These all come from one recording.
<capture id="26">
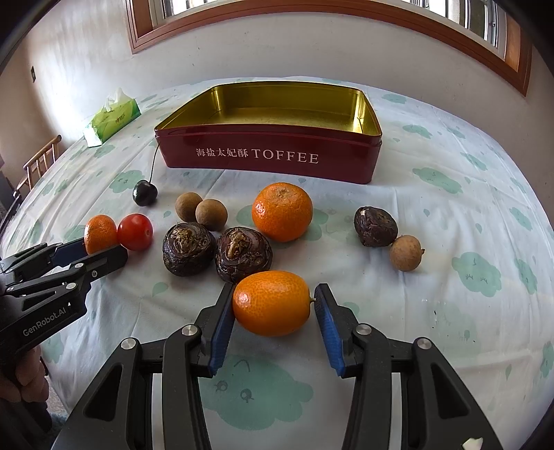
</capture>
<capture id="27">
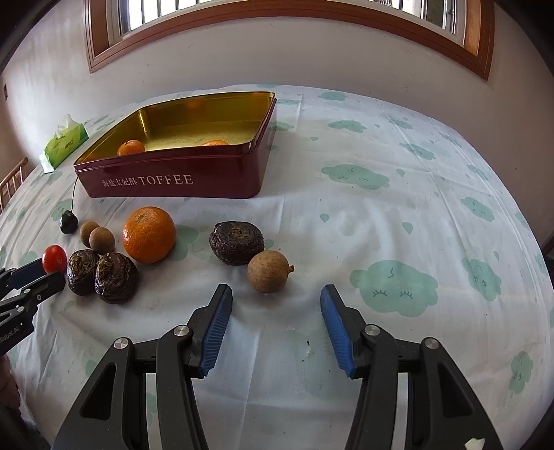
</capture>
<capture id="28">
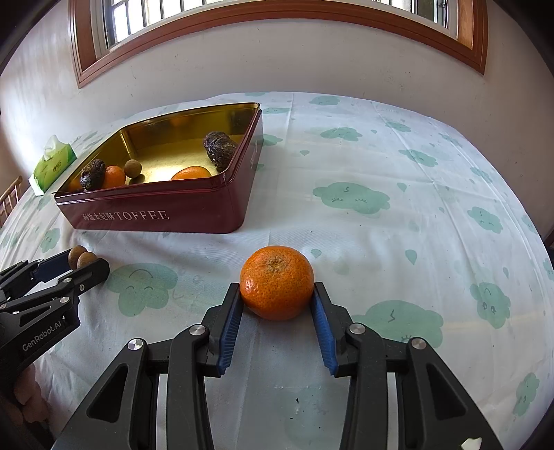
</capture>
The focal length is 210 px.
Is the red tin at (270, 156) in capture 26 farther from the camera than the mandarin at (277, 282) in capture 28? yep
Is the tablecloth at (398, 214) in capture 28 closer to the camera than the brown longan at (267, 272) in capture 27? nope
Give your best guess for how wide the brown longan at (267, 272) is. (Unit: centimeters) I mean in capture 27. 2.3
